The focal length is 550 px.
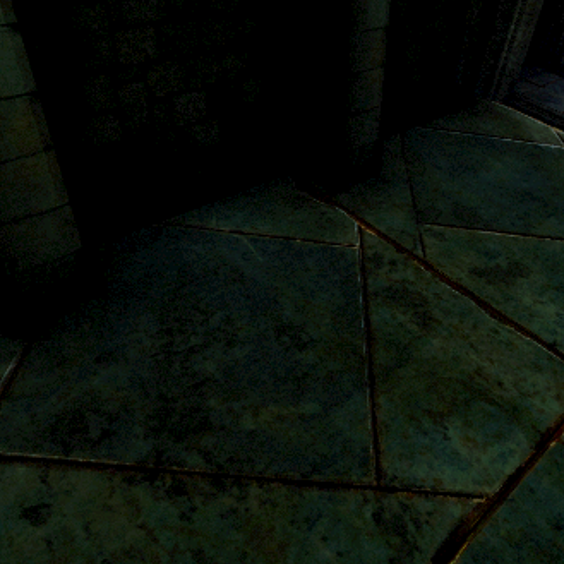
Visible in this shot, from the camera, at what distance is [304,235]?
17.1 ft

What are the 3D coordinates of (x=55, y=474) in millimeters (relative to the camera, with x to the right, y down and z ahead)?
(-1273, 1112, 3380)

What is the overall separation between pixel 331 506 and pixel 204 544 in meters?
0.74

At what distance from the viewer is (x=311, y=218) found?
17.8 feet

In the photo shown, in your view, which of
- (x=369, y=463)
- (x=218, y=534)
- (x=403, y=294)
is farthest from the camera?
(x=403, y=294)

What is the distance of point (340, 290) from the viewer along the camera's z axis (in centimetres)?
465

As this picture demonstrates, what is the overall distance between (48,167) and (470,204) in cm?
407

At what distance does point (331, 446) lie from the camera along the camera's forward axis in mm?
3533

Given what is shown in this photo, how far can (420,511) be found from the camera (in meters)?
3.21

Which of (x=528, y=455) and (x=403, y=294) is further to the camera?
(x=403, y=294)

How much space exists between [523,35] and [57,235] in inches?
264

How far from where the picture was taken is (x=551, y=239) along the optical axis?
538 centimetres

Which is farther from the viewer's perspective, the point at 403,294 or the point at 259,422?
the point at 403,294

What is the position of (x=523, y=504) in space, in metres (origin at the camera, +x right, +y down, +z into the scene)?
(1.53, 1.39, 3.24)

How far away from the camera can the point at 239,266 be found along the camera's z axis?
483cm

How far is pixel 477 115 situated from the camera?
7.54 m

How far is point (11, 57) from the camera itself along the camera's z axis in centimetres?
337

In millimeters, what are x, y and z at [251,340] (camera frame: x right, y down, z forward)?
(-197, 438, 4198)

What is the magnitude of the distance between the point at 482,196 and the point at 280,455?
3.92m

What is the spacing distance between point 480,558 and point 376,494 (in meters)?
0.69

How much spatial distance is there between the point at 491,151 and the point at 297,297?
381cm

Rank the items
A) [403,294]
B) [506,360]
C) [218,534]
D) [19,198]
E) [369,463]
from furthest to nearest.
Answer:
[403,294]
[506,360]
[19,198]
[369,463]
[218,534]

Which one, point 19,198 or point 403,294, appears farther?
point 403,294
